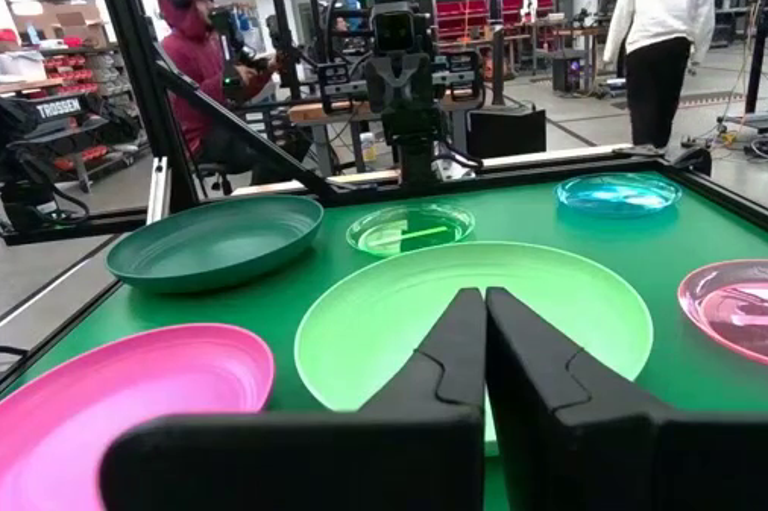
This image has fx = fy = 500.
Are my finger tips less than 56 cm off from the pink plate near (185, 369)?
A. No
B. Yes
B
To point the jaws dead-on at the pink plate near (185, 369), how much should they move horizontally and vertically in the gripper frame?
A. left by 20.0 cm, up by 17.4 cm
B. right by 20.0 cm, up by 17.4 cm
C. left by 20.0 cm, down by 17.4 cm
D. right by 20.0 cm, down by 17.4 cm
C
